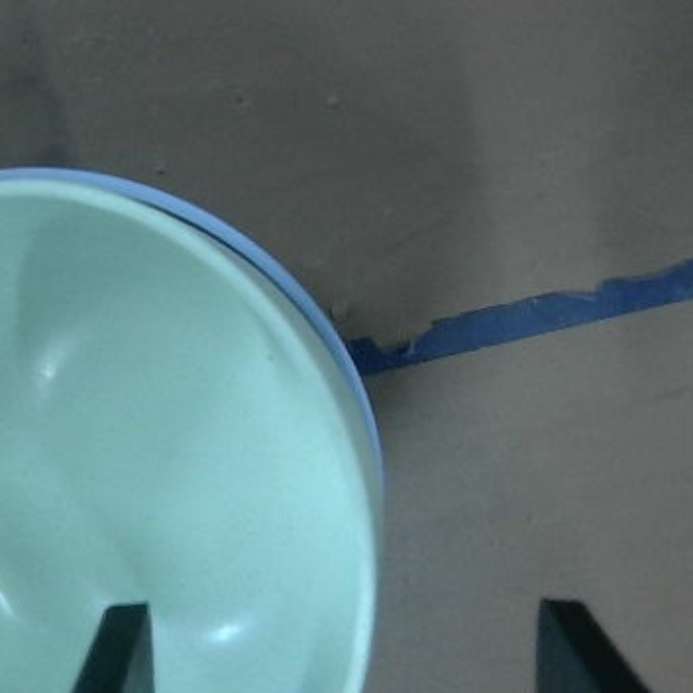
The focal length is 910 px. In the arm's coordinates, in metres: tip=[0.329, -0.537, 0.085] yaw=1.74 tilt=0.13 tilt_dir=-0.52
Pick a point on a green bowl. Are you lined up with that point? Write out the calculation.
Green bowl: pixel (59, 413)
Where the gripper would land: (346, 473)
Offset right in the image ≈ -0.071 m
Offset up in the image ≈ 0.022 m
Image right, in the arm's axes = (cos(yaw), sin(yaw)) = (cos(1.74), sin(1.74)) = (-0.168, 0.986)
Image up, in the arm's axes = (-sin(yaw), cos(yaw)) = (-0.986, -0.168)
Move = offset right · image right + offset up · image up = -0.071 · (-0.168, 0.986) + 0.022 · (-0.986, -0.168) = (-0.010, -0.074) m
Goal = tip + move = (0.329, -0.537) + (-0.010, -0.074) = (0.319, -0.611) m
Length of the move = √((-0.010)² + (-0.074)²) = 0.075 m
Lined up (within 0.02 m)? 0.075 ≥ 0.02, so no
